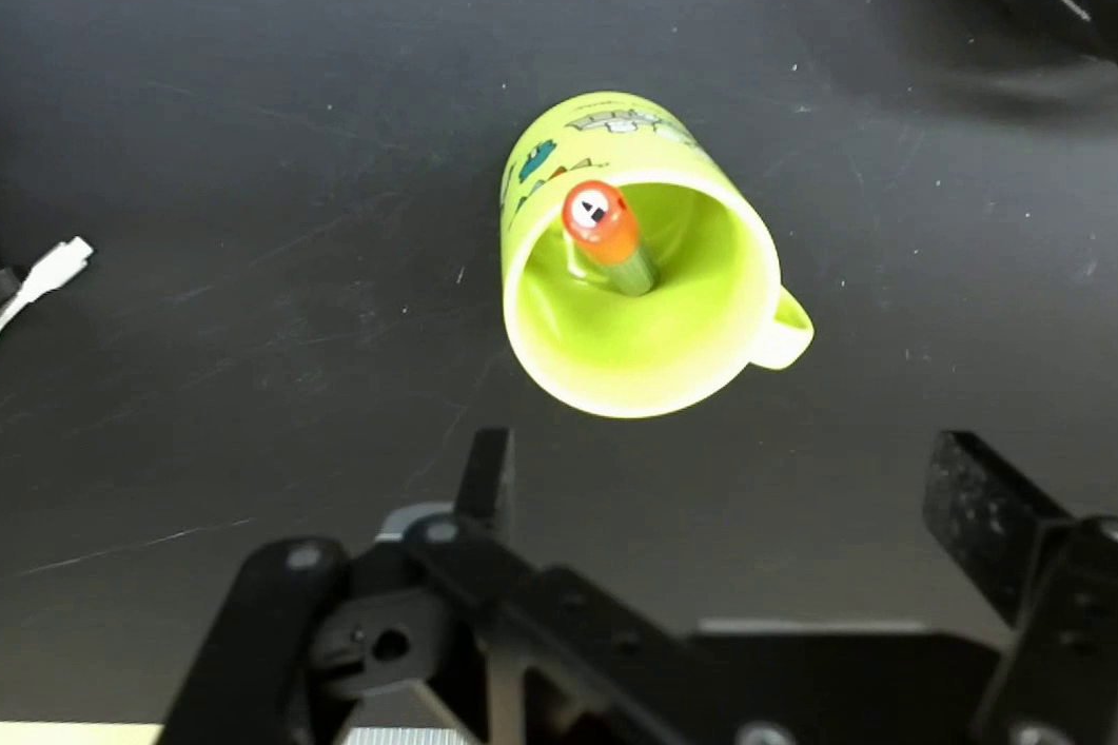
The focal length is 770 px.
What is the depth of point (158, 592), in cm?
41.5
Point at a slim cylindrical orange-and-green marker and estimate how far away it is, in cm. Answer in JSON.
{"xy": [599, 216], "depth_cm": 19.8}
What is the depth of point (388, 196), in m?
0.311
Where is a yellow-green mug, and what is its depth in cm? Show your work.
Pixel: (631, 356)
Edge pixels: (556, 106), (692, 403)
Size in pixels = sqrt((692 - 556)^2 + (403 - 106)^2) = 327 px
Real size: about 12.1 cm
Distance = focal length * real size / size in pixels = 770 * 12.1 / 327 = 28.5 cm
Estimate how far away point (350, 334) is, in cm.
34.3
